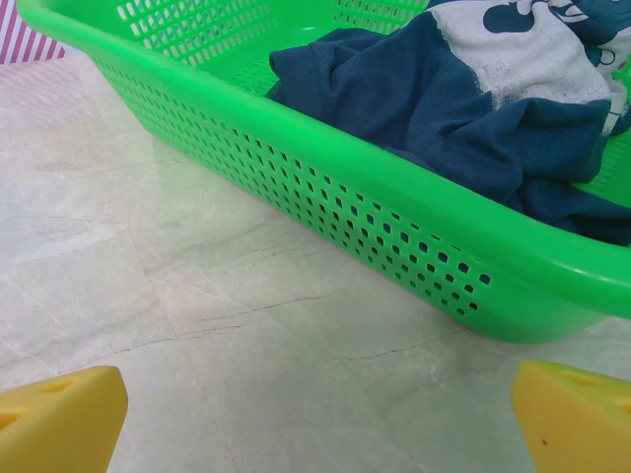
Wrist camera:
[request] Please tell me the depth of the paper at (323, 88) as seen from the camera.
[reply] I can't tell, because I don't see any paper.
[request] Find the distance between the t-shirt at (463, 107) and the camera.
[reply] 0.179 m
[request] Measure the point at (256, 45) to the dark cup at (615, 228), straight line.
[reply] I can't find the dark cup in this picture.
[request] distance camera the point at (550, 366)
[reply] 0.083 m
